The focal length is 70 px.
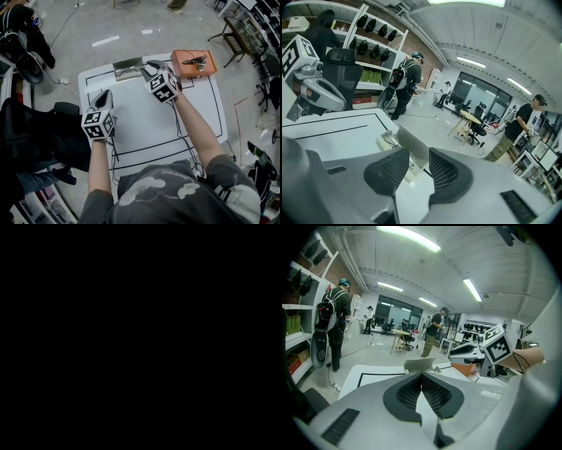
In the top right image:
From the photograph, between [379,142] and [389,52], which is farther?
[389,52]

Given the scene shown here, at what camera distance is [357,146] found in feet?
0.546

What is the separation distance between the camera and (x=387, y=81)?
160.4 centimetres

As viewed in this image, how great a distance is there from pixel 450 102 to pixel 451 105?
0.304m

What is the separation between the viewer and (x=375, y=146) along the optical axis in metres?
0.199

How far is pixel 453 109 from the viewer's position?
169.46 inches

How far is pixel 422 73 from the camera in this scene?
3.126 meters

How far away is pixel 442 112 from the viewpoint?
3566 mm

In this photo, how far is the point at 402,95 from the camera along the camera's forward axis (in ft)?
4.473

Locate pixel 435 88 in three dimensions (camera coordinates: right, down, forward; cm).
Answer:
(80.4, -137.0, 425.3)

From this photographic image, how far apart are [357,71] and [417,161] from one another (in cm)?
87.1

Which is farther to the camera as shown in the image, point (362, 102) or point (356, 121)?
point (362, 102)

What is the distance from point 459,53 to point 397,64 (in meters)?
2.898

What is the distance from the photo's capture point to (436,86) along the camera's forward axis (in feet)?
13.725

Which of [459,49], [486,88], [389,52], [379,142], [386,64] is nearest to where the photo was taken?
[379,142]

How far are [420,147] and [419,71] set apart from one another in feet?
4.104

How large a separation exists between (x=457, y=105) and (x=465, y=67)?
228.2 cm

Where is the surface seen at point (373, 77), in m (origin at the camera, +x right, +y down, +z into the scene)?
(-1.078, -0.766, 1.389)

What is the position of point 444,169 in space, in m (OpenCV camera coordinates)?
(0.026, 0.066, 0.073)

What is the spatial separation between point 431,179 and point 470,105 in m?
4.772

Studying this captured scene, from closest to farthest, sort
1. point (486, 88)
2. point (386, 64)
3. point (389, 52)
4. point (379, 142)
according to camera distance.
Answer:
point (379, 142) < point (389, 52) < point (386, 64) < point (486, 88)

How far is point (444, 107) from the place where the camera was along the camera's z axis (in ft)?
14.977

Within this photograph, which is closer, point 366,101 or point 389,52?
point 389,52
